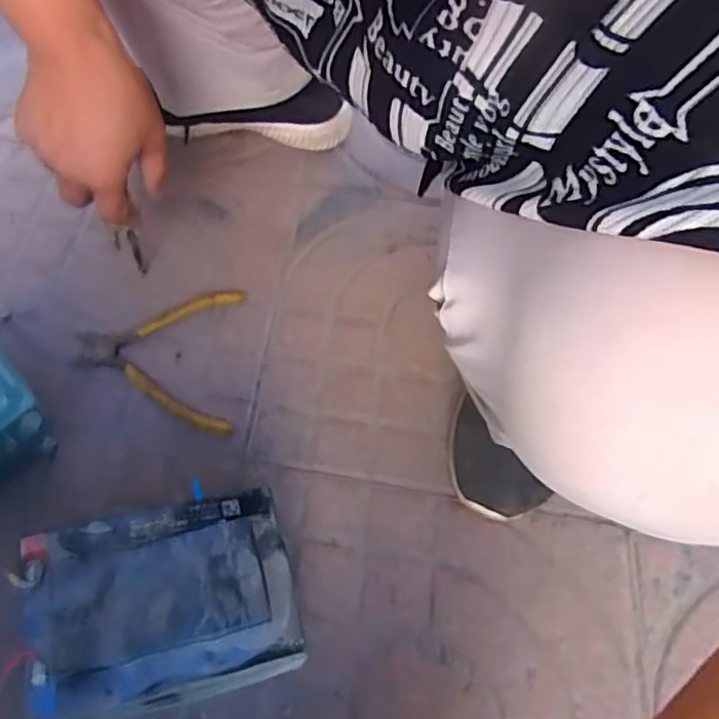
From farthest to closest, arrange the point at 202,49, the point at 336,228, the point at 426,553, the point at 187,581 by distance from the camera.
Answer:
the point at 336,228
the point at 202,49
the point at 426,553
the point at 187,581

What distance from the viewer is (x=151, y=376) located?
1.757ft

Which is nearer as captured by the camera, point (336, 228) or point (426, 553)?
point (426, 553)

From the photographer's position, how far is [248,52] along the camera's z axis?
21.90 inches

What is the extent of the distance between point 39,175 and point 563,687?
0.63 meters

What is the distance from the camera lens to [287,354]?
57.4 centimetres

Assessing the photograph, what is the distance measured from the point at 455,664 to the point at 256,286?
1.123 ft

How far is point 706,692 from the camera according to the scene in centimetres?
29.4

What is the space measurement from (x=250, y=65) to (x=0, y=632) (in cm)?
49.3

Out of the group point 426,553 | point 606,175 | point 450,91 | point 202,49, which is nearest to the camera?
point 606,175

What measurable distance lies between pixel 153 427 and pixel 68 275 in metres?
0.17

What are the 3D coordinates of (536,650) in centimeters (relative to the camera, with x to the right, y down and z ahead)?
(11.8, 19.9, 48.4)

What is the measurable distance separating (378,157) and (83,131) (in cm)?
36.1

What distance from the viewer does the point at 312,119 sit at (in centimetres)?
66.5

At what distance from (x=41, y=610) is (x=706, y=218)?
1.206ft

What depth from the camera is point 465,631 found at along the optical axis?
0.48 m

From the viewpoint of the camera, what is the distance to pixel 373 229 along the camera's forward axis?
0.65 meters

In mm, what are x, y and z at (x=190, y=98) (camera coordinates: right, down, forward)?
(-170, -259, 625)

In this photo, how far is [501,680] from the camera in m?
0.47

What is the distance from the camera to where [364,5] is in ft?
0.73

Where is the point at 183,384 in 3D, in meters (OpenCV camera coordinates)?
(-0.151, 0.020, 0.542)

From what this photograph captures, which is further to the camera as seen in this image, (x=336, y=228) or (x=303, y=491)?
(x=336, y=228)

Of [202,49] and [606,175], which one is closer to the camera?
[606,175]
